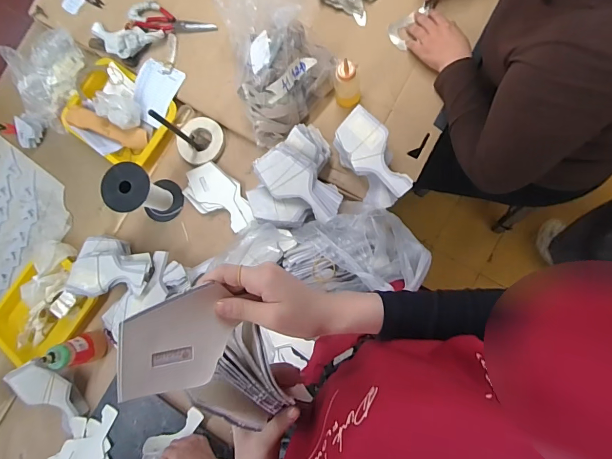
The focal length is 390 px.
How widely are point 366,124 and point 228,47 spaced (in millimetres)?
387

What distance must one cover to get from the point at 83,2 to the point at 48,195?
0.468 metres

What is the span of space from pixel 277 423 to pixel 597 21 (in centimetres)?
58.2

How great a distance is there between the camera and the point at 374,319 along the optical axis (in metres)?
0.386

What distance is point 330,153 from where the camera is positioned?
78.8cm

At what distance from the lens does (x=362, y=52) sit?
2.709 feet

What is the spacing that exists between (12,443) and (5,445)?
25mm

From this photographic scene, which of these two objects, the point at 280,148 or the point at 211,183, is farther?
the point at 211,183

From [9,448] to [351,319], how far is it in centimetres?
96.5

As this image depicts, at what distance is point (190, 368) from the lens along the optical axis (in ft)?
1.139

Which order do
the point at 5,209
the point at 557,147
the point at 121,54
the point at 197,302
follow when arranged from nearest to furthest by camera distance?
the point at 197,302 < the point at 557,147 < the point at 121,54 < the point at 5,209

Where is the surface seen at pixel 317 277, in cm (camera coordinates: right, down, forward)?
(2.1, 8.9, 73.0)

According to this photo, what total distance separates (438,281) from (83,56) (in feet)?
4.272

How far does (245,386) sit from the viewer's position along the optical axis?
0.371m

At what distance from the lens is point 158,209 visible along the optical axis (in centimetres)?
86.4

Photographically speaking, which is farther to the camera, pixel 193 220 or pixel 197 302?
pixel 193 220

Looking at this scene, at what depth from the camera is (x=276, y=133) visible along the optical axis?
808mm

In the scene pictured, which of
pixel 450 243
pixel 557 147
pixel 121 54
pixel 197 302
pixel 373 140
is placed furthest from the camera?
pixel 450 243

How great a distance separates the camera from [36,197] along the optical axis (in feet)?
3.037

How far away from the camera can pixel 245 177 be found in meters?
0.868

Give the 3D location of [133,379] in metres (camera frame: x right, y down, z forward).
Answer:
(-0.143, 0.124, 0.319)

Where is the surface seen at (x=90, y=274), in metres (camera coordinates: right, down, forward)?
(-0.448, 0.093, 0.793)
